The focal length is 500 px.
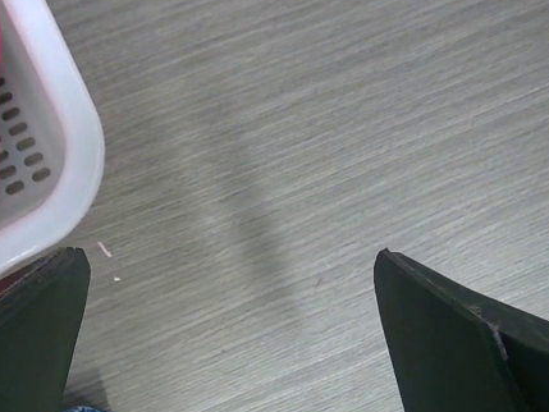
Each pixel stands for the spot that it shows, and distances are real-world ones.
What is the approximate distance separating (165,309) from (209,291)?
0.085 feet

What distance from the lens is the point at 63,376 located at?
12.6cm

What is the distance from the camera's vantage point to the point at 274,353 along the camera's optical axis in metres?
0.280

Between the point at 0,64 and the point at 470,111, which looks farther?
the point at 470,111

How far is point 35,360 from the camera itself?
0.354ft

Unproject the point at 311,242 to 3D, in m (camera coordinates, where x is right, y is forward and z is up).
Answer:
(0.021, 0.286, -0.020)

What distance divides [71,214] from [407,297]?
4.54 inches

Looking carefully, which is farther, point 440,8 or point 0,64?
point 440,8

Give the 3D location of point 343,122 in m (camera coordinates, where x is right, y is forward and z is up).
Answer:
(0.039, 0.292, 0.048)

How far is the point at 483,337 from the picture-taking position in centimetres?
8.9

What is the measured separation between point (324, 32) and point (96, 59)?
0.435ft

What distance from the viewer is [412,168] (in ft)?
0.966

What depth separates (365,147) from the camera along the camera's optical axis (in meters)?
0.292

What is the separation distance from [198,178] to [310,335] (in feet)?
0.354

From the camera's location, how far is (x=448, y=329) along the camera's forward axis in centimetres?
10.2

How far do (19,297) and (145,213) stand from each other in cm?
17.9

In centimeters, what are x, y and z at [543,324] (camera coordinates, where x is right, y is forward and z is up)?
(4.7, 9.2, -2.1)

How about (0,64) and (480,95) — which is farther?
(480,95)

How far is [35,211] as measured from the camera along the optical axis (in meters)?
0.171

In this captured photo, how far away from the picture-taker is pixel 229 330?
0.278m

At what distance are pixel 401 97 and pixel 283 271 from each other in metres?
0.122
